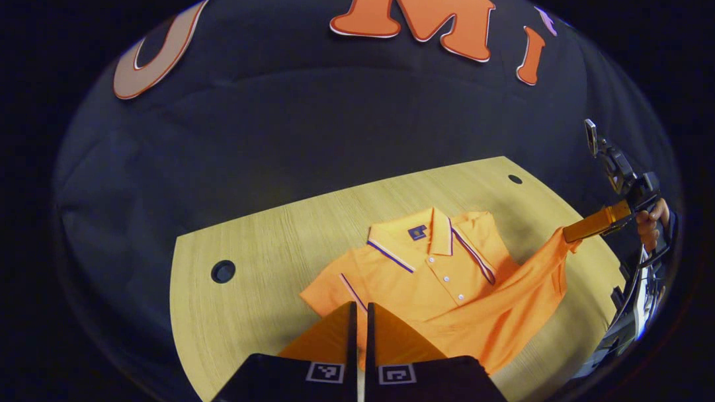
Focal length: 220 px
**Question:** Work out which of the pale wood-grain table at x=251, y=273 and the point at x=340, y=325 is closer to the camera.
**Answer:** The point at x=340, y=325

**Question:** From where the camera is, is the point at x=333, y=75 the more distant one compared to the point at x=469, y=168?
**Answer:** No

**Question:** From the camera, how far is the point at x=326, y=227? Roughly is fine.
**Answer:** 42 centimetres

